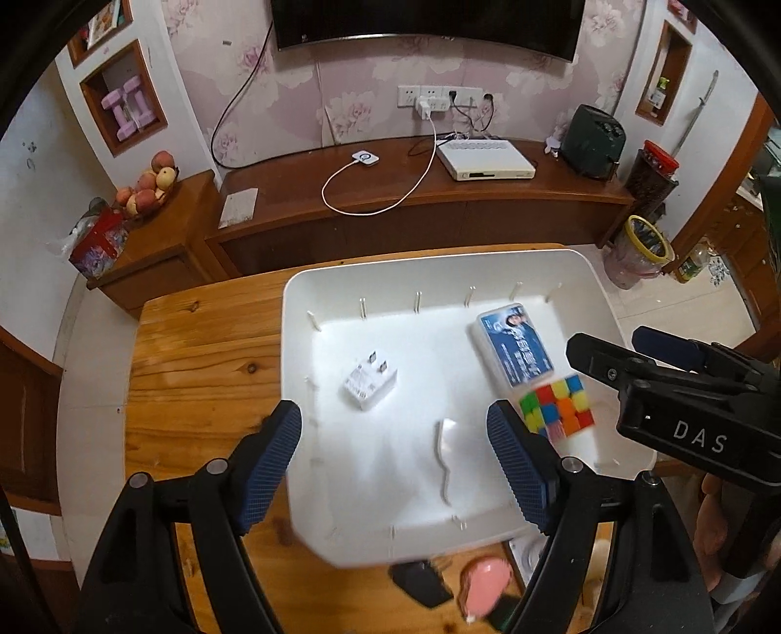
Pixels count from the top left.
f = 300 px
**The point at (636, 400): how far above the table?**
Its height is 8.3 inches.

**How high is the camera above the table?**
The camera is at 11.4 inches.

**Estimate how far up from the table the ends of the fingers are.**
I'd estimate 6.2 inches.

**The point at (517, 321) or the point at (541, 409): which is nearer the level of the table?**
The point at (517, 321) is lower.

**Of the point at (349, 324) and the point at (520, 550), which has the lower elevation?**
It's the point at (349, 324).

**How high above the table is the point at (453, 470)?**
Its height is 0.6 inches.

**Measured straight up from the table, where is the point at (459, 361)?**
It's 0.0 inches up.

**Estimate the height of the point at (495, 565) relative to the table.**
It's 0.7 inches up.

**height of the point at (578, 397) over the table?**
It's 2.3 inches up.

